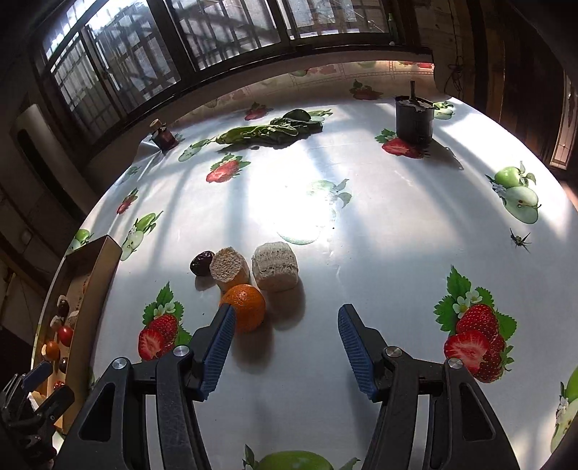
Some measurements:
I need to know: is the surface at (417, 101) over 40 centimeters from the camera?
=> no
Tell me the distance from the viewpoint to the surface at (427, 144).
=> 24.1 centimeters
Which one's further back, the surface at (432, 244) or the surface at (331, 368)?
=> the surface at (432, 244)
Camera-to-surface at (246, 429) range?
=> 11.2 centimeters
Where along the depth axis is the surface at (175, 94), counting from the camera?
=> 95.9 centimeters
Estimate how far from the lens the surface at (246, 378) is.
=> 13.6 centimeters
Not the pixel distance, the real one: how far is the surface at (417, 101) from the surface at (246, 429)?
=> 40.8 centimeters
